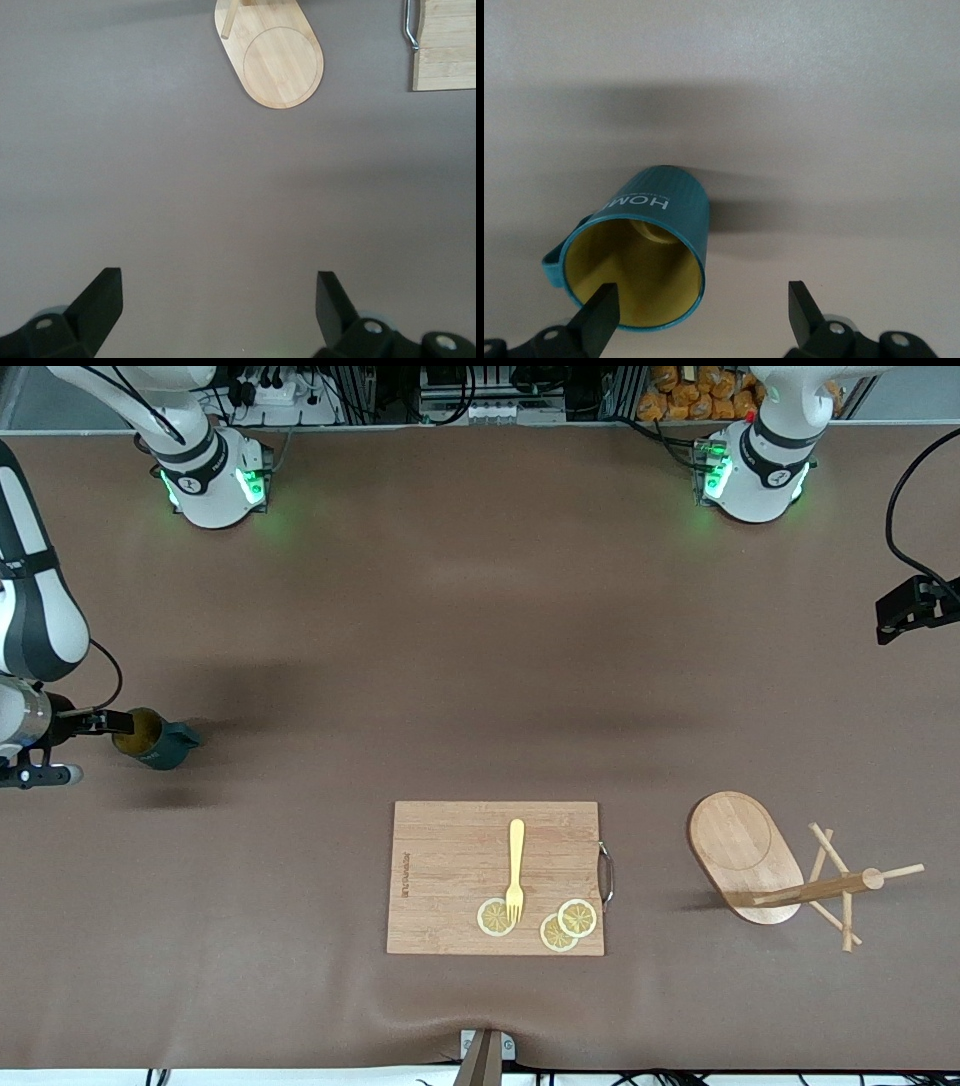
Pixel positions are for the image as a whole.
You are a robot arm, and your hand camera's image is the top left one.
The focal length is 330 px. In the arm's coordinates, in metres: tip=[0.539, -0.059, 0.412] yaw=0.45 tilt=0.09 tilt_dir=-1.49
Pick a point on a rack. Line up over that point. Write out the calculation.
Rack: pixel (280, 50)
Where the gripper would land: (242, 159)
Error right in the picture ≈ 0.064 m
Error up in the picture ≈ 0.177 m
Picture right, in the arm's axes = (cos(yaw), sin(yaw)) = (cos(0.45), sin(0.45)) = (0.900, 0.435)
Picture up, in the arm's axes = (-sin(yaw), cos(yaw)) = (-0.435, 0.900)
Move = error right · picture right + error up · picture up = 0.064 · (0.900, 0.435) + 0.177 · (-0.435, 0.900) = (-0.019, 0.187) m
Target = tip + move = (0.539, -0.059) + (-0.019, 0.187) = (0.520, 0.128) m
Length of the move = √((-0.019)² + 0.187²) = 0.188 m
Lined up to begin with (within 0.02 m)? 0.188 ≥ 0.02, so no
